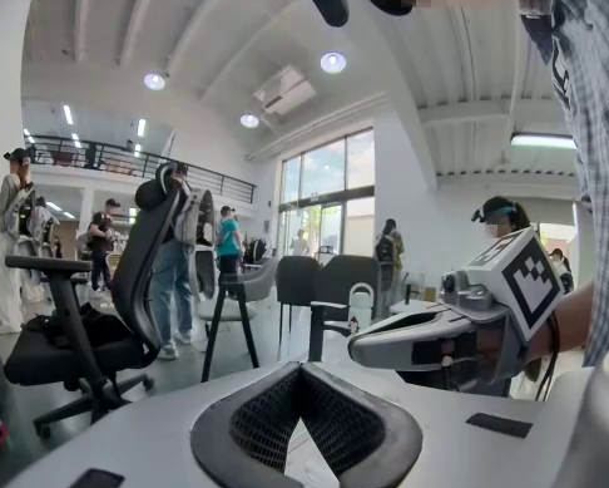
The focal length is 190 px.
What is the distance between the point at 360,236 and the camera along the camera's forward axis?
13.588 feet

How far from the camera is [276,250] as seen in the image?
5.13m

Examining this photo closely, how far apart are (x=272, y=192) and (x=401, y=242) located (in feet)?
12.25

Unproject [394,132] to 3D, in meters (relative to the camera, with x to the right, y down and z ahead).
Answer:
(1.876, -2.388, 3.617)

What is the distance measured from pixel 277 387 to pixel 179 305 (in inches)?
61.56

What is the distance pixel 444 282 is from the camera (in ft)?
0.56

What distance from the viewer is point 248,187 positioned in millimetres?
5616

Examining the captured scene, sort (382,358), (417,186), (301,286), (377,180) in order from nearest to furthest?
(382,358), (301,286), (417,186), (377,180)

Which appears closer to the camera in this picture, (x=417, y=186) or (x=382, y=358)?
(x=382, y=358)

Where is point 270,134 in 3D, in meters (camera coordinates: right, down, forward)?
(-1.012, -3.341, 5.440)

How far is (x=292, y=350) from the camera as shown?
1563mm

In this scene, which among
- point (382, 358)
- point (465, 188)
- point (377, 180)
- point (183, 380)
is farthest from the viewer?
point (377, 180)

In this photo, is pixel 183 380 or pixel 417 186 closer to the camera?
pixel 183 380

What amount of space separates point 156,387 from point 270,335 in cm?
124.0

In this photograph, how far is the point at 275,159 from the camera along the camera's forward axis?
220.15 inches

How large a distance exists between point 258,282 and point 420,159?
265.4 centimetres

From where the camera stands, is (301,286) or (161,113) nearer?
(301,286)

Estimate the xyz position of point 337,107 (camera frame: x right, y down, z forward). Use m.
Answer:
(0.801, -3.287, 4.124)

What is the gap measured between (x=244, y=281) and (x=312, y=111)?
17.082ft

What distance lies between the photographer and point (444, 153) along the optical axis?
2.37 metres

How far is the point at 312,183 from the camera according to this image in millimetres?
5076

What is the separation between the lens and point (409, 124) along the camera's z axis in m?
1.79

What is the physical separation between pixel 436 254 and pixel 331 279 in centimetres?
272.7
